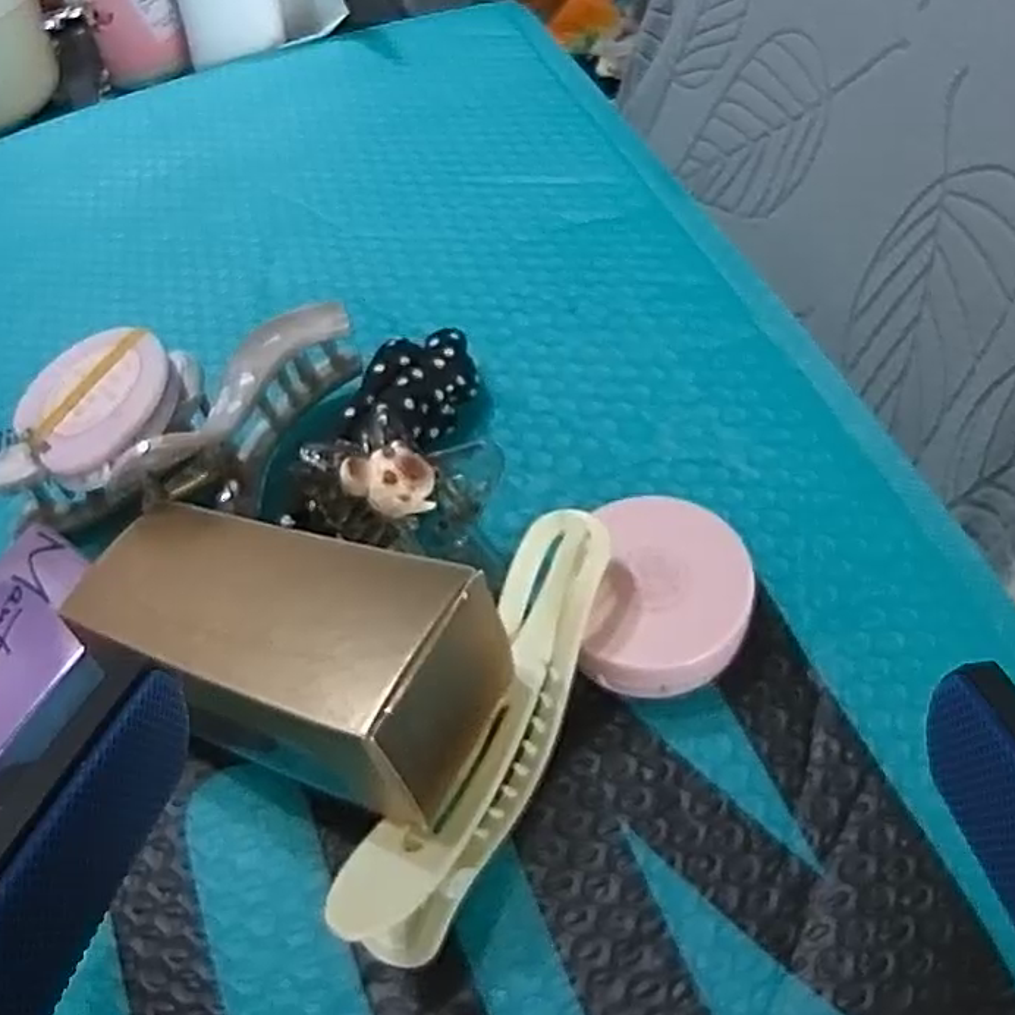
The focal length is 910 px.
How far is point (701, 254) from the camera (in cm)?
32.7
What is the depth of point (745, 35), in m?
0.443
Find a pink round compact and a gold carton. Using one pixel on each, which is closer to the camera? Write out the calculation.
Pink round compact: at (678, 593), depth ≈ 21.2 cm
Gold carton: at (352, 666), depth ≈ 16.3 cm
Compare the depths: 16.3 < 21.2
Closer: gold carton
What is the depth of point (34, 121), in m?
0.468
